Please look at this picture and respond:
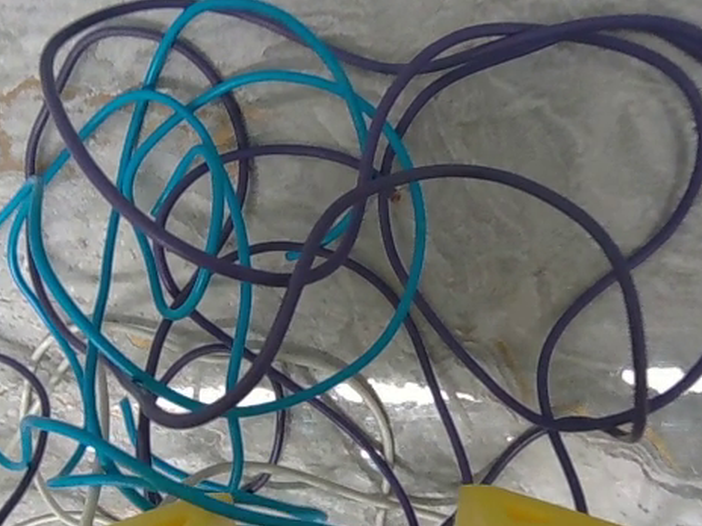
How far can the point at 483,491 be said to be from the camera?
0.09 m

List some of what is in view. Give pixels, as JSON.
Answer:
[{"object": "dark purple strand", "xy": [661, 241]}, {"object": "pale strand", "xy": [383, 423]}]

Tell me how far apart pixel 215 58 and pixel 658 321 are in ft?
0.31

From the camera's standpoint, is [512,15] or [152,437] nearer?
[512,15]

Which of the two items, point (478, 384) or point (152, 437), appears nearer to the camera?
point (478, 384)

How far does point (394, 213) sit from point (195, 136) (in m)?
0.04

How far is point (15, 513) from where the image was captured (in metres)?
0.15

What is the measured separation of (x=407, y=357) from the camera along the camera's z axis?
0.384 feet

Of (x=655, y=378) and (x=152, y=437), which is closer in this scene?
(x=655, y=378)

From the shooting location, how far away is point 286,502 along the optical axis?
132mm

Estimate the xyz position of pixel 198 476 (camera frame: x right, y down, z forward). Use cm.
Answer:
(-3.6, 5.0, 13.6)

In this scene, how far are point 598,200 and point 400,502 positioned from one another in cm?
7.3

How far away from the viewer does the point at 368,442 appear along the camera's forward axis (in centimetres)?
12.3

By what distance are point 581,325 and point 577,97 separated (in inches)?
1.58

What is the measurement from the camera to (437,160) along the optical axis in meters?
0.11

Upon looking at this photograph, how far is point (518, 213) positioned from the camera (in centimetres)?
10.6

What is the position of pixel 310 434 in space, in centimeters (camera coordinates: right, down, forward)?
(-0.9, 3.7, 12.6)

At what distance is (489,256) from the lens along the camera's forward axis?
10.9cm
